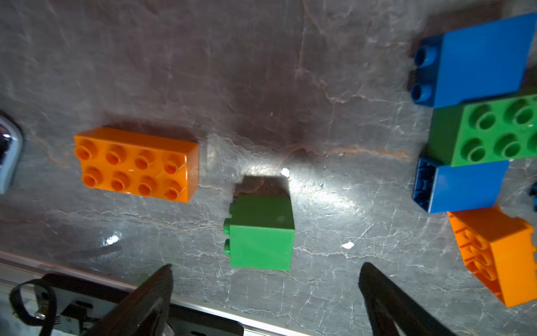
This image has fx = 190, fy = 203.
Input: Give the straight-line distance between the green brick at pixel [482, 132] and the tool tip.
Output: 5.1 in
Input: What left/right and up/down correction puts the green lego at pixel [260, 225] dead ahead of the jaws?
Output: left by 0.1 in; up by 0.4 in
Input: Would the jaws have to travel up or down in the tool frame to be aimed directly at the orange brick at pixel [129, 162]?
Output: up
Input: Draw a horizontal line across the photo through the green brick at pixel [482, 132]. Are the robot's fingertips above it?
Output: no
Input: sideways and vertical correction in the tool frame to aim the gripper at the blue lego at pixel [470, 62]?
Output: right by 3.8 in; up by 3.5 in
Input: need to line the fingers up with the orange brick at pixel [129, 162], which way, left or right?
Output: left
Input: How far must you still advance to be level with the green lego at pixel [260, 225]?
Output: 0.9 in
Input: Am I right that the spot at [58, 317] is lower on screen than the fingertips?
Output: yes
